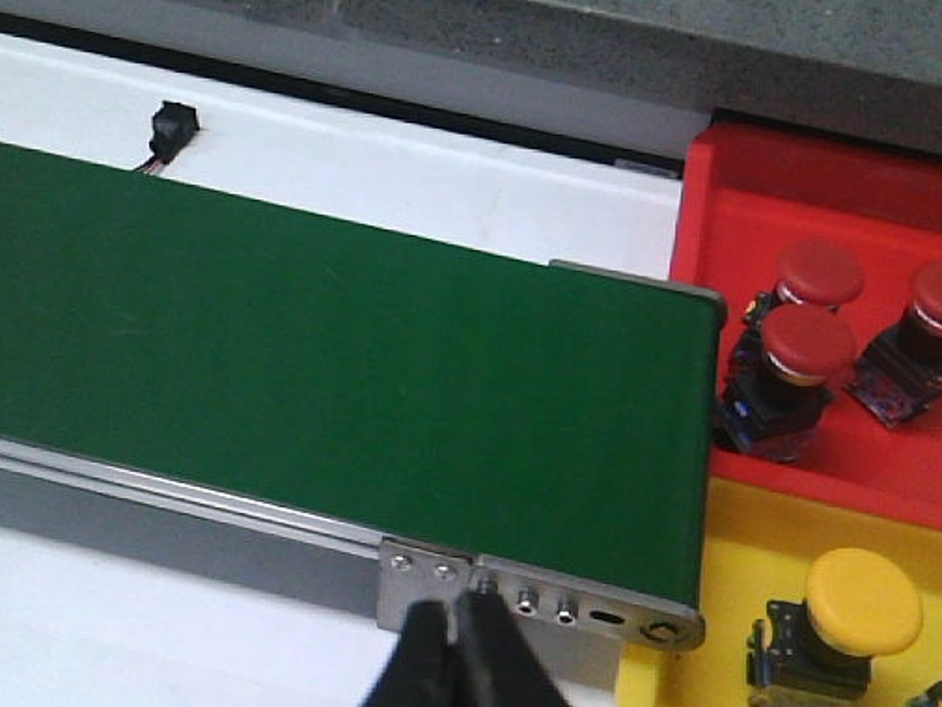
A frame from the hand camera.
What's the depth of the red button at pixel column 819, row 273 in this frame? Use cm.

About 39.8 cm.

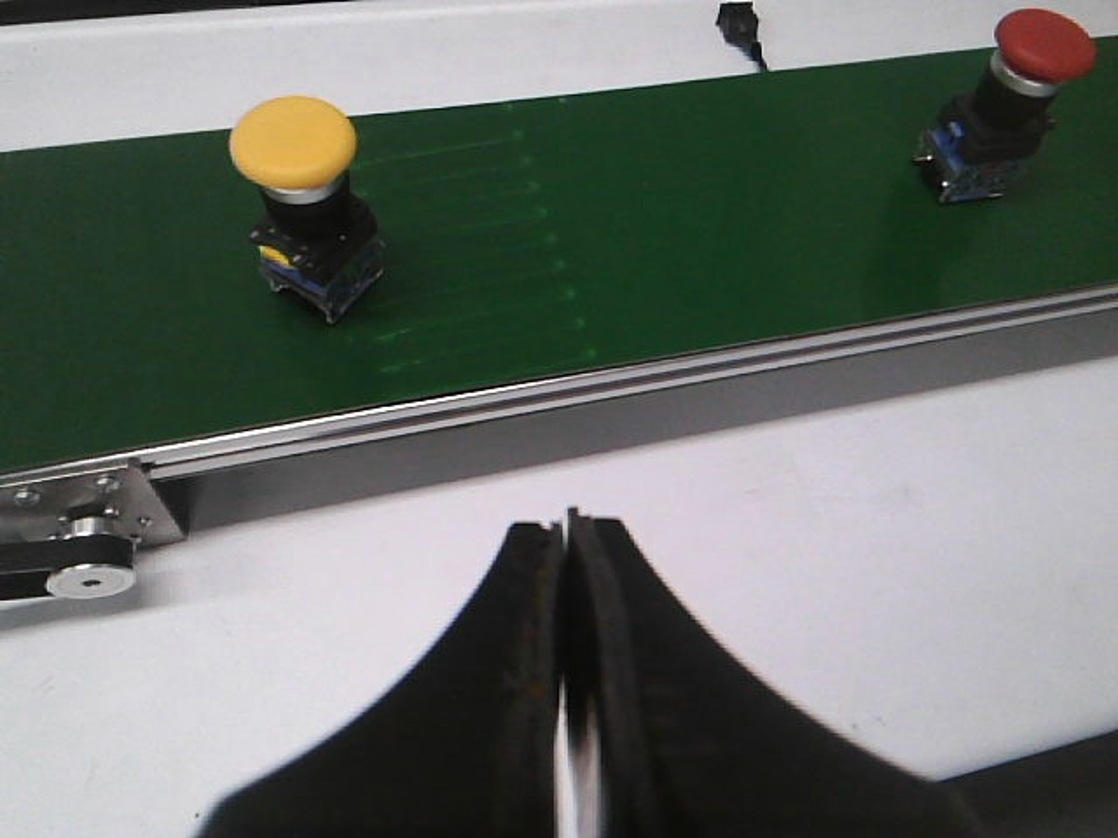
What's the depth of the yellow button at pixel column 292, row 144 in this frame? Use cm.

About 26.2 cm.

